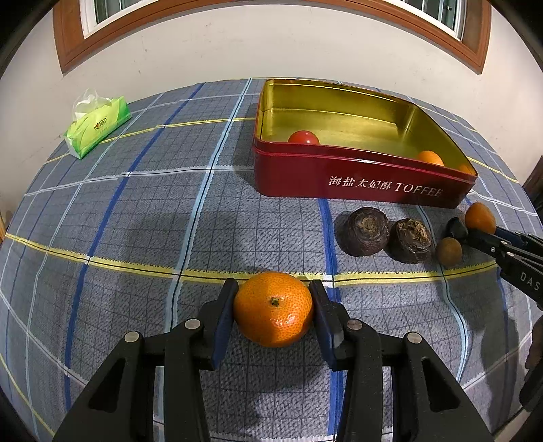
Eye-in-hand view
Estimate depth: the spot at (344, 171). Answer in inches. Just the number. 5.7
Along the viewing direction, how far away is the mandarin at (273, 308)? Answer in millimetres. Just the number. 89
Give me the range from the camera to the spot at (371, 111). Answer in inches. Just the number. 10.0
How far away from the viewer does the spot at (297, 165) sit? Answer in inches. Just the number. 5.7
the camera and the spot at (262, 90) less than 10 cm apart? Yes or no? no
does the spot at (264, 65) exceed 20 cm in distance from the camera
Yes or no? yes
